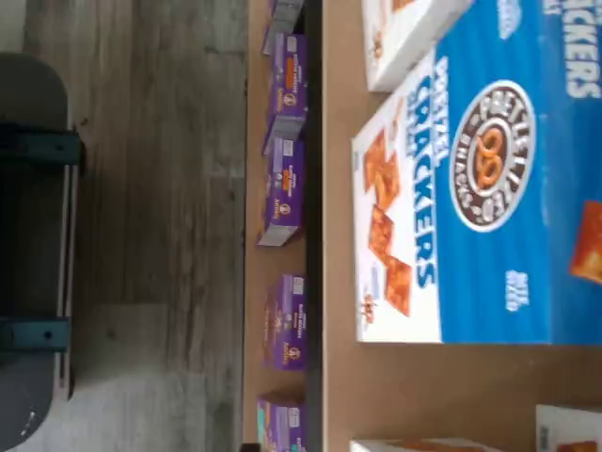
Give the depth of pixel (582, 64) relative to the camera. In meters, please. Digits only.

0.184

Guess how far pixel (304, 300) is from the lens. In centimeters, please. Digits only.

82.0

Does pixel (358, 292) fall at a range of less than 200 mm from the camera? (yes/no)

no

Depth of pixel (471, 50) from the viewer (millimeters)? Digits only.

234

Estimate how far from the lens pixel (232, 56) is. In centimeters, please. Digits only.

117.7

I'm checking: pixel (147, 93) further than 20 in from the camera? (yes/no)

yes

